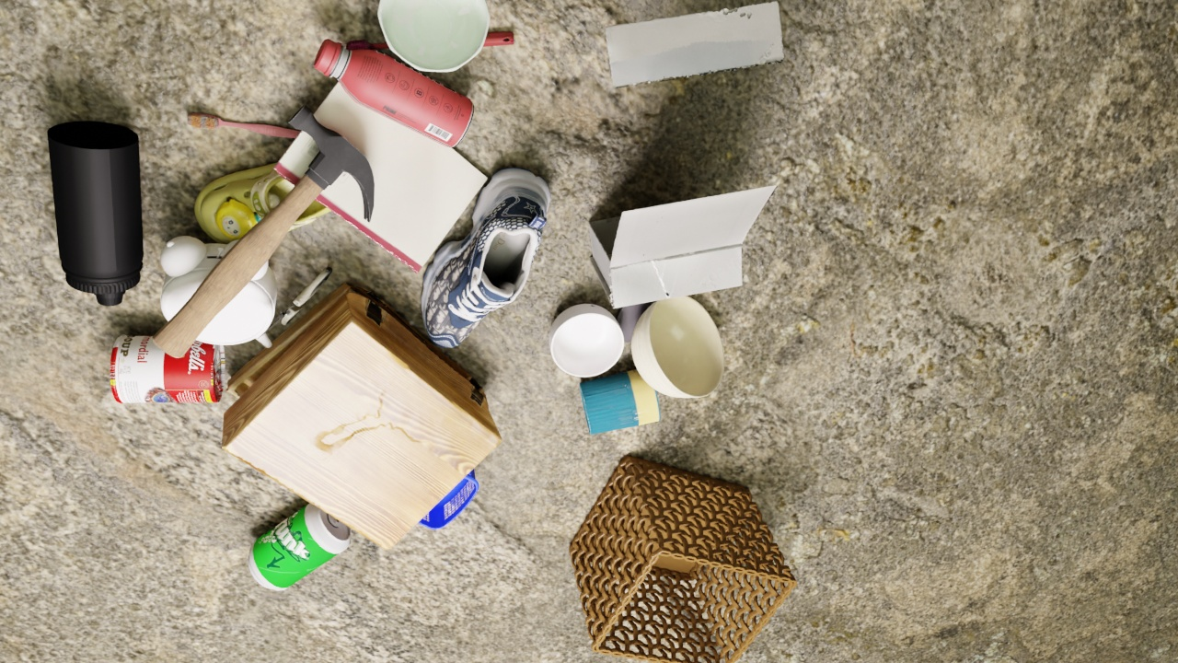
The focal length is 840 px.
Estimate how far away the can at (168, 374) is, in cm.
107.6
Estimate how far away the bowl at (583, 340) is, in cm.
118.9
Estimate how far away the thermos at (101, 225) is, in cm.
96.1
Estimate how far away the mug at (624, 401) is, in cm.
125.6
